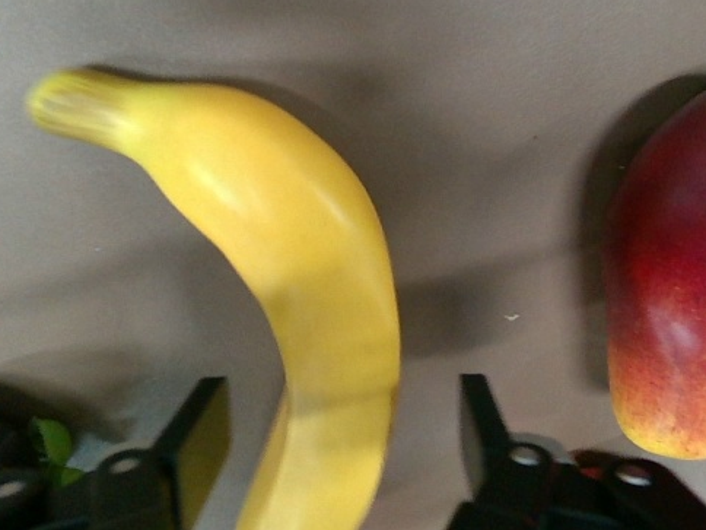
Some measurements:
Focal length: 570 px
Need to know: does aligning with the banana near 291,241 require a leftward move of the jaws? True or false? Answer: True
